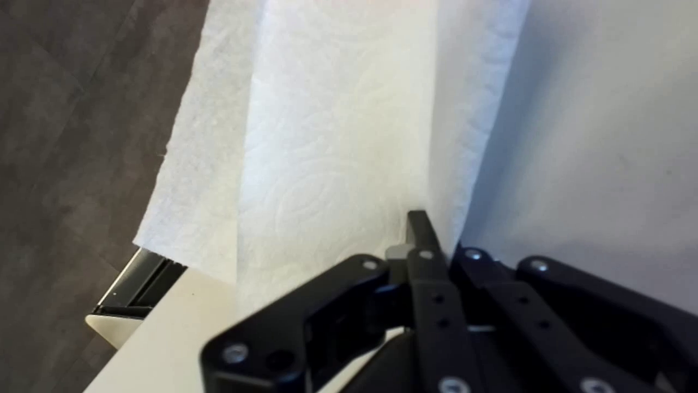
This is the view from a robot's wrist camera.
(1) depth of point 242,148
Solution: 18.1 centimetres
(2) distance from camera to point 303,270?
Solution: 18.4 centimetres
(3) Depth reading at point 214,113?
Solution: 18.4 centimetres
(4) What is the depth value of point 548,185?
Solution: 15.8 centimetres
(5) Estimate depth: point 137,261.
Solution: 28.1 centimetres
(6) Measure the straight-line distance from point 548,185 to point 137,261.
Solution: 26.5 centimetres
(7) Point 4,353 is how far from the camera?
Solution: 150.4 centimetres
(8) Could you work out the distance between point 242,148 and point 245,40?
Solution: 4.6 centimetres
